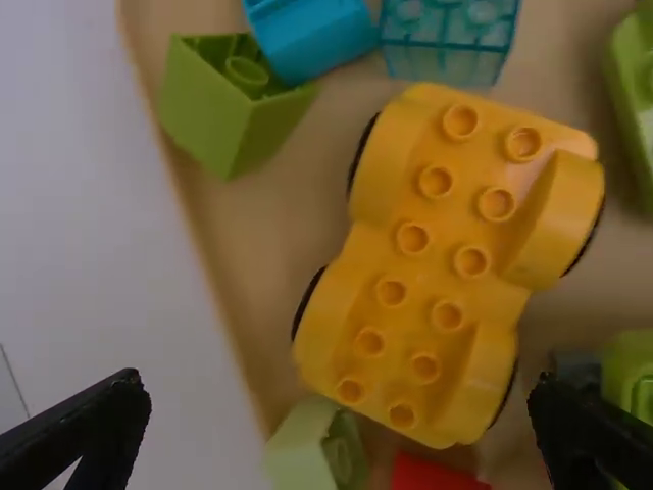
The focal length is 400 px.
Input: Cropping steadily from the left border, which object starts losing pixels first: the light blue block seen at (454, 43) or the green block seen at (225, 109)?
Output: the green block
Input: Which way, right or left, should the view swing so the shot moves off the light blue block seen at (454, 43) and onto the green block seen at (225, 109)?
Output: left
